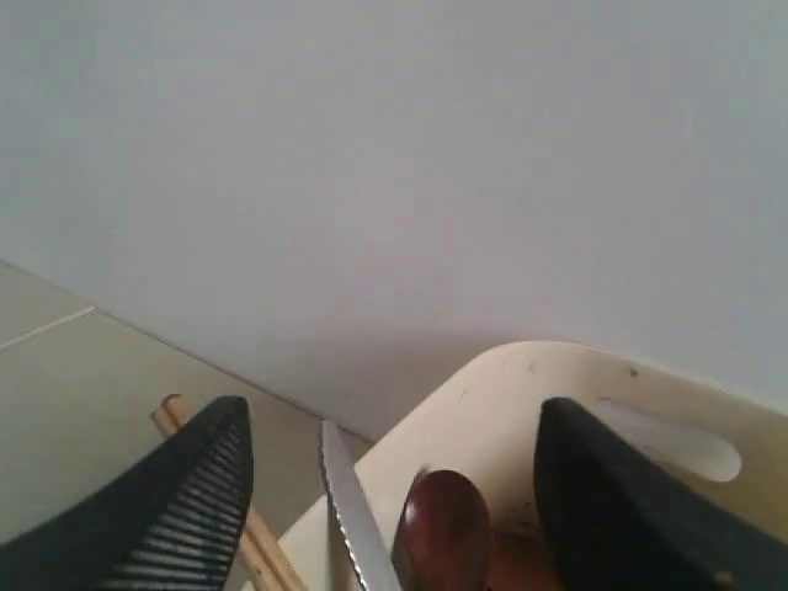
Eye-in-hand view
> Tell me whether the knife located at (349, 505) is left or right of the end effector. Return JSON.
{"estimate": "left"}
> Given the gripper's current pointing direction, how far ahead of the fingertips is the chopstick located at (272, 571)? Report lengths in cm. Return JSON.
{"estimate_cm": 5.8}
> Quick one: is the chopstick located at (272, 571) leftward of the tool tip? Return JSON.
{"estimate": true}
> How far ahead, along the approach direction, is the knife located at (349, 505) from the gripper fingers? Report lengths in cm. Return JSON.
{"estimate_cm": 9.3}
